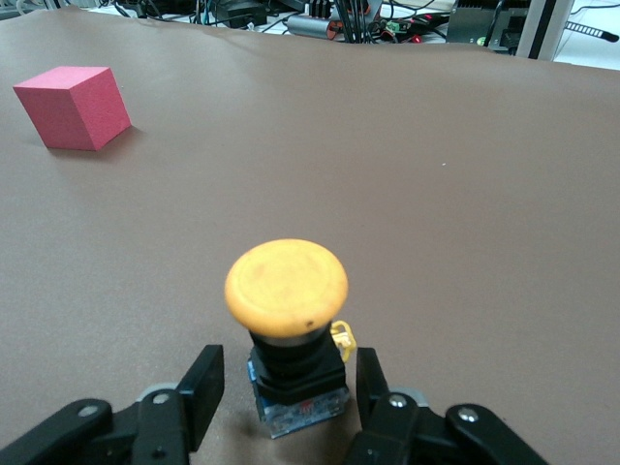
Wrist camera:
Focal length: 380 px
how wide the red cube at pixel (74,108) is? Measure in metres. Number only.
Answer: 0.082
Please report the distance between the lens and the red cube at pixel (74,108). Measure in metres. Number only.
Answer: 0.328
